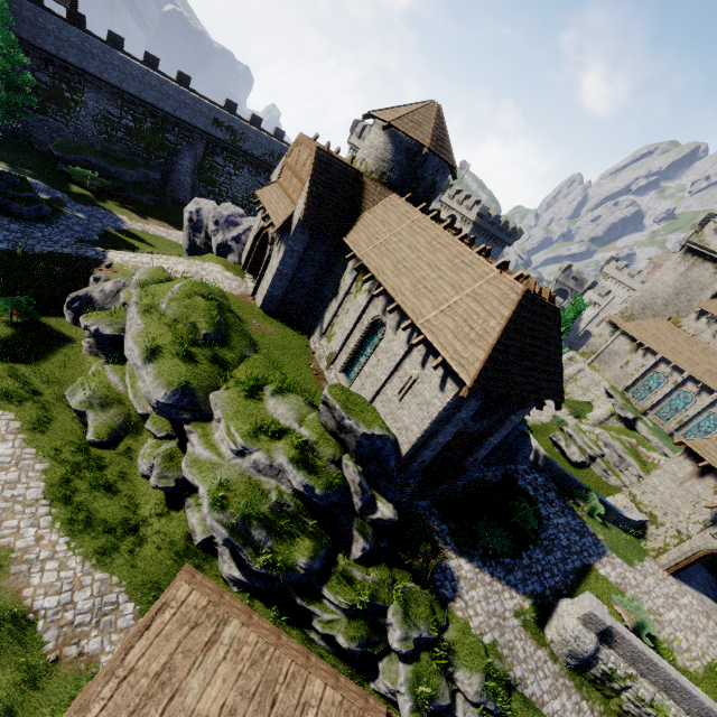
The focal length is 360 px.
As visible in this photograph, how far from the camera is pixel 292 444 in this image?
1269cm

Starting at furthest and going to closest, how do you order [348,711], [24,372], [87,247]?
[87,247]
[24,372]
[348,711]

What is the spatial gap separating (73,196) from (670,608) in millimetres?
47949

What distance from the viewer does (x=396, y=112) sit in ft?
65.1

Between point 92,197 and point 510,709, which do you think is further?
point 92,197

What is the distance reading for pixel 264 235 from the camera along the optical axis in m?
23.0

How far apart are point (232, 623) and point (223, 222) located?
2398cm

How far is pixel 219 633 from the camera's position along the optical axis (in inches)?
277

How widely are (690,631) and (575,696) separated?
7.70 m

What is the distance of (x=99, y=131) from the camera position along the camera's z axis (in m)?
34.9

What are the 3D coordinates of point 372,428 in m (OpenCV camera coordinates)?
(0.48, 2.41, 12.33)

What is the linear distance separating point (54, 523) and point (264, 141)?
4149cm

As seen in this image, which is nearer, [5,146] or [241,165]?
[5,146]

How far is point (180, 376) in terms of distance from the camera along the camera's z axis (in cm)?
1339

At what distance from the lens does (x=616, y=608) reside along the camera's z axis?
17.0 meters

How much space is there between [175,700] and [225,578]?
7147mm

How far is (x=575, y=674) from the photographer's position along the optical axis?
15859mm

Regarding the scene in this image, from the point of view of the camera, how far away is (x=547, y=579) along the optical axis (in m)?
17.6

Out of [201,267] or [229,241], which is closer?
[201,267]

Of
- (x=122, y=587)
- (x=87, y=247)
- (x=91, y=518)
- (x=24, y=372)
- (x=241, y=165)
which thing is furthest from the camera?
(x=241, y=165)

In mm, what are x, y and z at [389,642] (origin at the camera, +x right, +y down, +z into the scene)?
(1057, 9748, 12305)

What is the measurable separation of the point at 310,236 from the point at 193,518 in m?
14.6

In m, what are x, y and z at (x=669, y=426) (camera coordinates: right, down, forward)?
(32.93, 7.18, 37.97)
